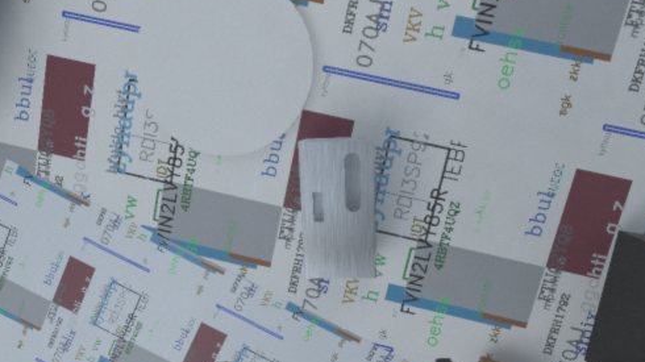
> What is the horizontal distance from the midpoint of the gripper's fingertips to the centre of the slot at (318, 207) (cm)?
4.4 centimetres
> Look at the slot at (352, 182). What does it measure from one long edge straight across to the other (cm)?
0.8 centimetres
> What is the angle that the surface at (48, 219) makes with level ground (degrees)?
0 degrees
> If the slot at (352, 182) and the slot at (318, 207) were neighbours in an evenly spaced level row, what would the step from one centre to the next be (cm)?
2.2 centimetres
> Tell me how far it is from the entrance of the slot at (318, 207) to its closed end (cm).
0.5 centimetres
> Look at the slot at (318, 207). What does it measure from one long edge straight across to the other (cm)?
0.5 centimetres
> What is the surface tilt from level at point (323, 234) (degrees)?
0 degrees
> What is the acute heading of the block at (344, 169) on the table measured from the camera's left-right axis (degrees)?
88 degrees
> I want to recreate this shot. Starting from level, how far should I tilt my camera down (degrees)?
80 degrees
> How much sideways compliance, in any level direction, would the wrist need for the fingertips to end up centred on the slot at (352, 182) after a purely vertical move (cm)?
5.6 centimetres
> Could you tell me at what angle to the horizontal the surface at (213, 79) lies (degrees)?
0 degrees
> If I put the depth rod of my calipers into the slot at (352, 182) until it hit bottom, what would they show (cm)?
0.8 centimetres
